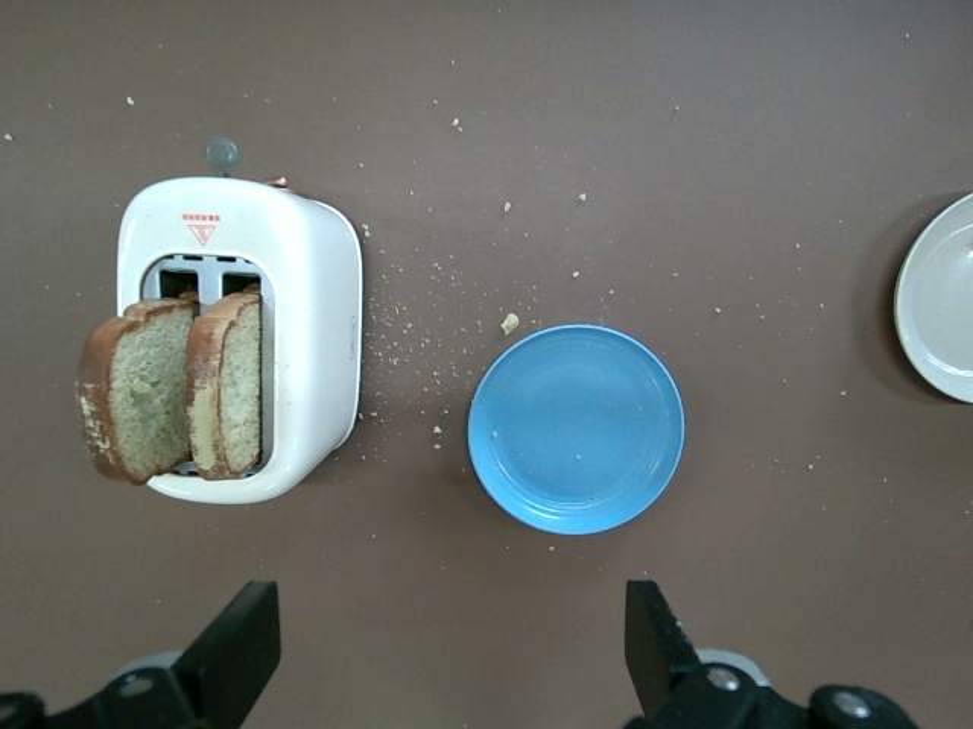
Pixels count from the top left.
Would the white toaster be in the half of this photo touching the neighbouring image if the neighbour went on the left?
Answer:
Yes
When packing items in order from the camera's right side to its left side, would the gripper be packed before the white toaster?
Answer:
Yes
